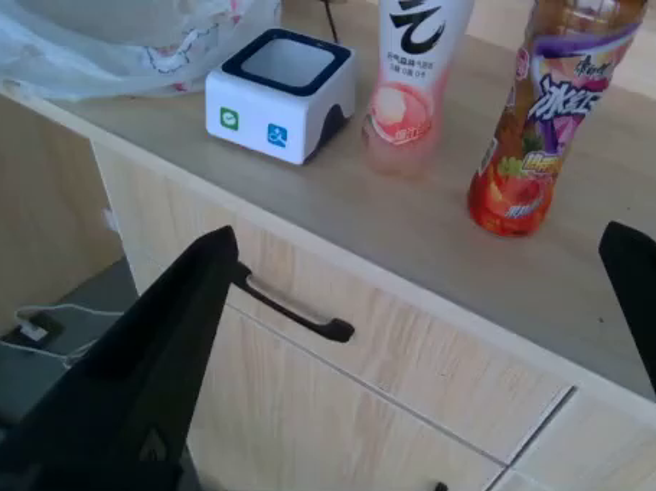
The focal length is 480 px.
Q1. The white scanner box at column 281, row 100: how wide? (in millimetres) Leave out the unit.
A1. 122

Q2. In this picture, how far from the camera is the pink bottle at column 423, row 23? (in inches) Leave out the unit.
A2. 12.1

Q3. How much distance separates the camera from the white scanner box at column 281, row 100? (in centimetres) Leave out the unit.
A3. 35.8

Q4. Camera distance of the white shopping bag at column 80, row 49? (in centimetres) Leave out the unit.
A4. 42.5

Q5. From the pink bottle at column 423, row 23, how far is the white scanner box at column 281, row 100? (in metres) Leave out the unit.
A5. 0.119

